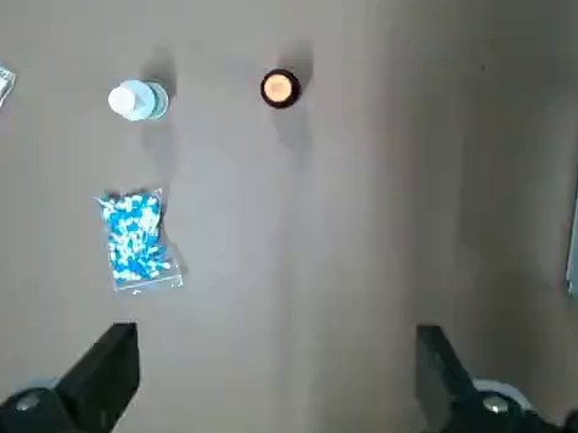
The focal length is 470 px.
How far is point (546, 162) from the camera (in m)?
0.605
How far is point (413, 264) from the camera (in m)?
0.629
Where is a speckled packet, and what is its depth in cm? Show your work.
Position in the image: (141, 257)
Edge pixels: (132, 192), (149, 286)
Apparent size = √((149 - 132)² + (286 - 192)²) = 96 px
Physical size ≈ 13.0 cm
Depth = focal length · physical size / apparent size = 470 · 13.0 / 96 = 63.6 cm
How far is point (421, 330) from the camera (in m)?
0.135
